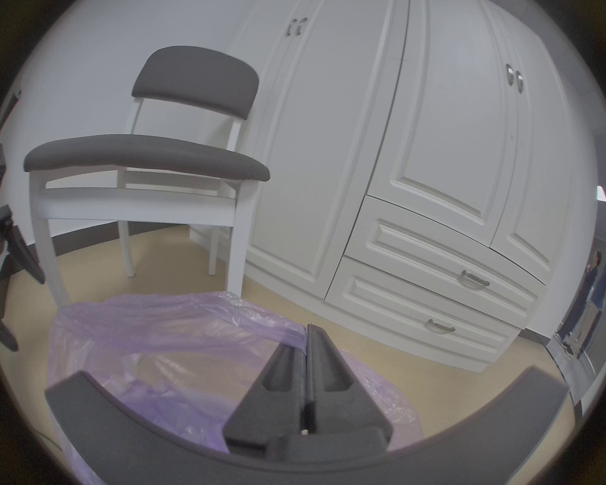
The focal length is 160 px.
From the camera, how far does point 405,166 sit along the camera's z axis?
356 millimetres

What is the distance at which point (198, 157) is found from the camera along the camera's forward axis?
5.56 inches

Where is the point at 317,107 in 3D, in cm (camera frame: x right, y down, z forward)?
(4.3, -40.6, 40.1)

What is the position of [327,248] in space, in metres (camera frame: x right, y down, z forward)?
(0.075, 0.017, 0.495)

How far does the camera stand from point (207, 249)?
766mm

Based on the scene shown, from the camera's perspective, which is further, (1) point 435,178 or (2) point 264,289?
(2) point 264,289

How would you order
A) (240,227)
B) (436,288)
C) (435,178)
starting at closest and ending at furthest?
(240,227)
(435,178)
(436,288)

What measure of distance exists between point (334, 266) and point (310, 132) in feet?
1.360

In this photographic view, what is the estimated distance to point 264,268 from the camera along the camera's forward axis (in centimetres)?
61.4

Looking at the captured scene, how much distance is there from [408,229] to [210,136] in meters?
0.830

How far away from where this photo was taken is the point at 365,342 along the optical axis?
49.7cm

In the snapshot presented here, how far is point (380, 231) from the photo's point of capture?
0.418m

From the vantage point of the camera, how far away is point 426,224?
1.188 ft

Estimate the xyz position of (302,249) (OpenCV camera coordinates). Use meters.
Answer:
(-0.002, 0.020, 0.530)

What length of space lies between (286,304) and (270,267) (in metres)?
0.155

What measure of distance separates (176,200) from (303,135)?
0.420 m

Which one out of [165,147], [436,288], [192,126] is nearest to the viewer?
[165,147]

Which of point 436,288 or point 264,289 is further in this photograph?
point 264,289

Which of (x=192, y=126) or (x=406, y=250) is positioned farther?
(x=192, y=126)

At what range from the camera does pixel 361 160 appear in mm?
397

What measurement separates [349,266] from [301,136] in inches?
16.60

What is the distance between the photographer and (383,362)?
425 millimetres

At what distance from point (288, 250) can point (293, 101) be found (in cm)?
49.6
